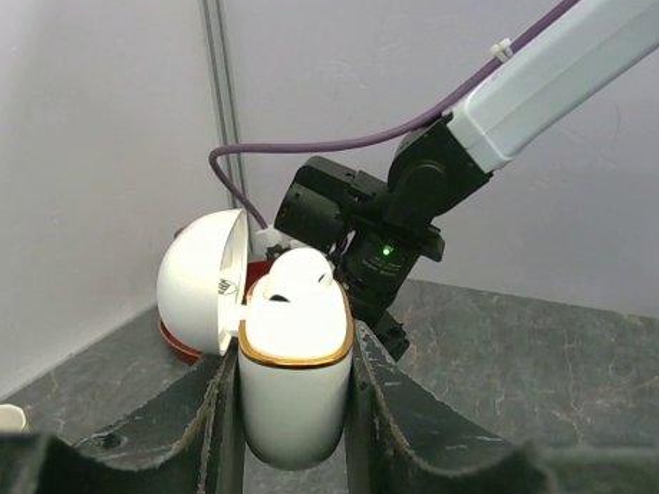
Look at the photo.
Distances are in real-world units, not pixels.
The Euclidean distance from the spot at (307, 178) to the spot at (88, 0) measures 508mm.
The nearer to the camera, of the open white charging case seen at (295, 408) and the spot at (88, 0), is the open white charging case seen at (295, 408).
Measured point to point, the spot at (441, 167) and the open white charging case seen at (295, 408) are 316mm apart.
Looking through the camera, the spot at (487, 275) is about 871mm away.
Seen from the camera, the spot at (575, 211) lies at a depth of 779mm.
